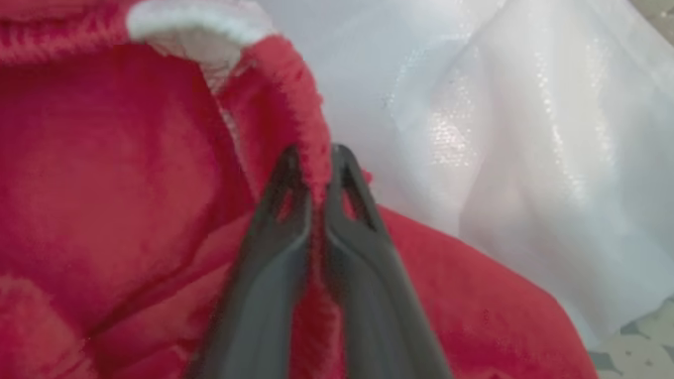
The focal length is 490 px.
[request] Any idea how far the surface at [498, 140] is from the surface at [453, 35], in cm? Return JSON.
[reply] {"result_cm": 3.5}
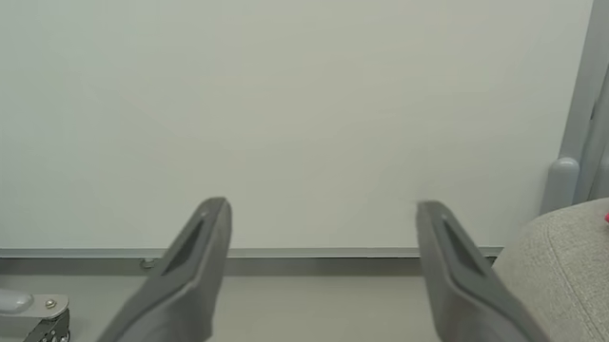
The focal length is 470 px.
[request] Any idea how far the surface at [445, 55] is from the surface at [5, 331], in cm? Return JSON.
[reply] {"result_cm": 78.4}
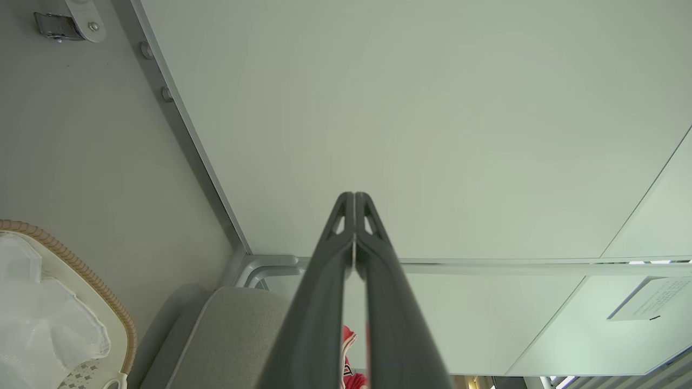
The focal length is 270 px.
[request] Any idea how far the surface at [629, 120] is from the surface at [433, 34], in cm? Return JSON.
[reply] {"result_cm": 46.1}
